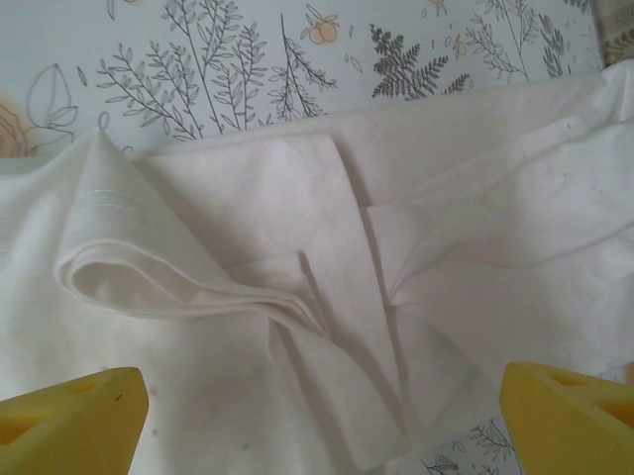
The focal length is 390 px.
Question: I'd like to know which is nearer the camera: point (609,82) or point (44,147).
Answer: point (44,147)

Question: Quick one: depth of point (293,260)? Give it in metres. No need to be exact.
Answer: 0.17 m

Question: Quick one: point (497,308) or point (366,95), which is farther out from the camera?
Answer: point (497,308)

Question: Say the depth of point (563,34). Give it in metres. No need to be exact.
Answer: 0.28 m

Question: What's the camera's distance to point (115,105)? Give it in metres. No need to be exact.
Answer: 0.16 m

